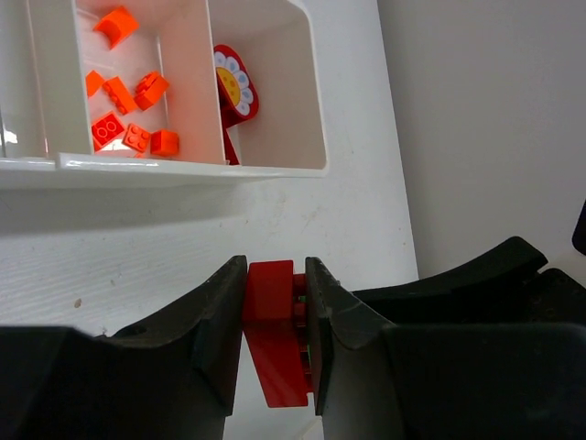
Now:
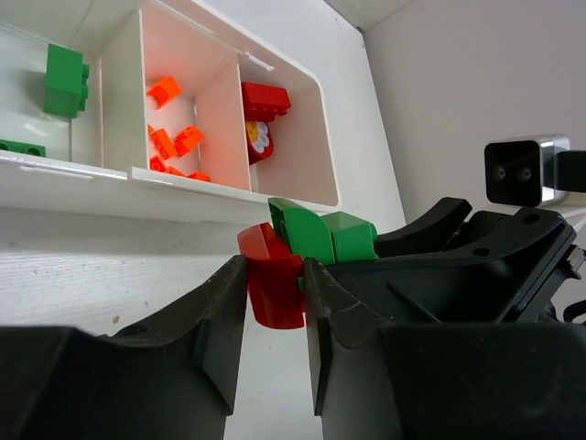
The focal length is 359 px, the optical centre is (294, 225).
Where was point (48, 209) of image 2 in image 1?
out of view
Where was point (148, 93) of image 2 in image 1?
[96, 30]
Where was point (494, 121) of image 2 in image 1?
[509, 55]
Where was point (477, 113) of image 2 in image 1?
[490, 45]
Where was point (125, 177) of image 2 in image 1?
[54, 167]
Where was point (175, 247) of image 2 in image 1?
[142, 216]
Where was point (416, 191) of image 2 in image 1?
[414, 132]
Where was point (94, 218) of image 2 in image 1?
[41, 192]
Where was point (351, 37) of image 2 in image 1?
out of view
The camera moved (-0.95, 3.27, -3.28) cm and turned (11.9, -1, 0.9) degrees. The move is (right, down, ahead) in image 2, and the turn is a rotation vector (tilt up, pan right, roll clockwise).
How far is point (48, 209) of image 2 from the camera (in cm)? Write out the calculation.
Match in image 1: out of view, so can't triangulate
Depth ≈ 22.8 cm
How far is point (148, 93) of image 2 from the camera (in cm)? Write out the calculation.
Match in image 1: (96, 30)
Lens distortion: small
Corrected for the turn = (96, 30) rotated by (-11.9, 1, -0.9) degrees = (118, 122)
Shift in x = 118 - 148 = -30 px
Pixels from centre = 118 - 294 = -176 px
Depth = (focal length × move right - pixels from centre × move ahead) / shift = (359 × (-0.95) - (-176) × (-3.28)) / (-30) = (-341.05 - 577.28) / (-30) = -918.33 / (-30) = 30.6 cm
